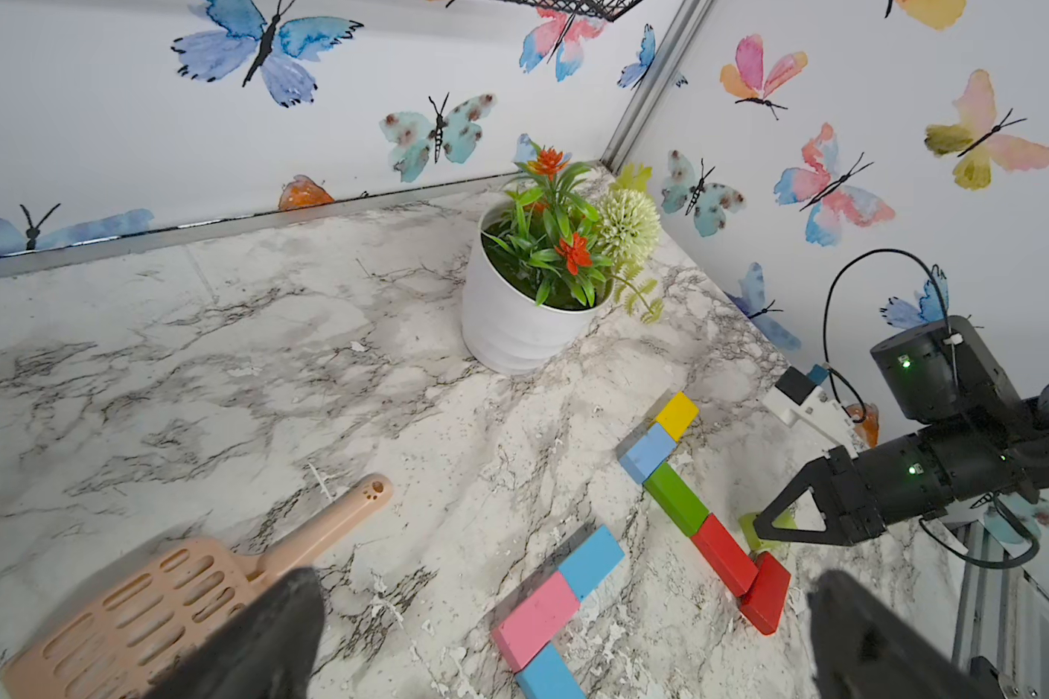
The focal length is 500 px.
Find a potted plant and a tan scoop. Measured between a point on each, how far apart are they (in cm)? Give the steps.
Potted plant: pixel (558, 248), depth ≈ 38.4 cm
Tan scoop: pixel (87, 670), depth ≈ 24.0 cm
Offset in the image plane ≈ 30.5 cm
Depth offset = 38.4 - 24.0 = 14.4 cm
Distance = √(offset in the image plane² + depth offset²) = √(30.5² + 14.4²) = 33.7 cm
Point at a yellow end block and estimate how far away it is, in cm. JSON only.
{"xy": [677, 415], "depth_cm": 53.0}
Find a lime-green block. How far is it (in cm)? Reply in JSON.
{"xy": [683, 505], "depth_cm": 46.2}
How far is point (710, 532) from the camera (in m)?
0.46
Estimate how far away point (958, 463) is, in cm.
36.9
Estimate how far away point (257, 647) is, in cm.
7.5
